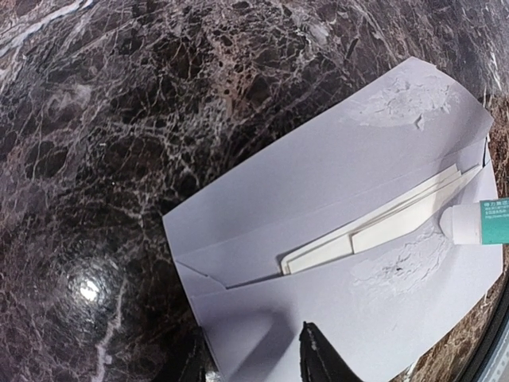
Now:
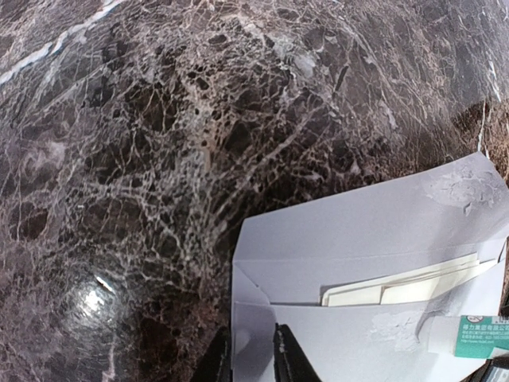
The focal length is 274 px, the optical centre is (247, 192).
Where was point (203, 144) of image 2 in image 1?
[226, 92]
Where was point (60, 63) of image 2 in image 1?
[90, 16]
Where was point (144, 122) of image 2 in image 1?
[171, 69]
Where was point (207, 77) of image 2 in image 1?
[231, 36]
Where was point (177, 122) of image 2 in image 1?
[202, 72]
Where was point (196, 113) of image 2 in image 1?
[220, 65]
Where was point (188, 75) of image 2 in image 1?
[213, 32]
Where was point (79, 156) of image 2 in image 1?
[105, 97]
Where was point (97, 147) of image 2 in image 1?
[123, 90]
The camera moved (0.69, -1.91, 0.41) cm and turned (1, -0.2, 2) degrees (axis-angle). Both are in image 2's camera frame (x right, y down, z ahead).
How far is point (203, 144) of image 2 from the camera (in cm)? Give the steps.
In image 1: (226, 92)
Lens distortion: small
With the camera's turn undone = (226, 92) rotated by (-1, 0.2, -2) degrees = (224, 98)
Disparity in y = 98 − 144 = -46 px
Pixels from centre = 98 − 192 = -94 px
Depth = (focal length × move down − pixels from centre × move ahead) / disparity = (274 × (-1.91) − (-94) × 0.41) / (-46) = (-523.34 − (-38.54)) / (-46) = -484.8 / (-46) = 10.5 cm
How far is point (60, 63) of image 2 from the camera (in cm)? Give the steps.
In image 1: (90, 16)
Lens distortion: too large to triangulate
Depth ≈ 8.5 cm
